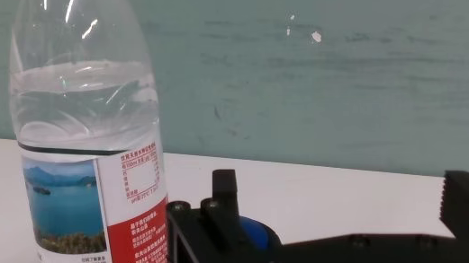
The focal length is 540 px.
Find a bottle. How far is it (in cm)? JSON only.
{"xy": [86, 132], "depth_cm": 21.9}
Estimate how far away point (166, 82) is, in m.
0.565
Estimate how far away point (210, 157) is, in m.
0.562
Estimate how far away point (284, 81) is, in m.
0.510
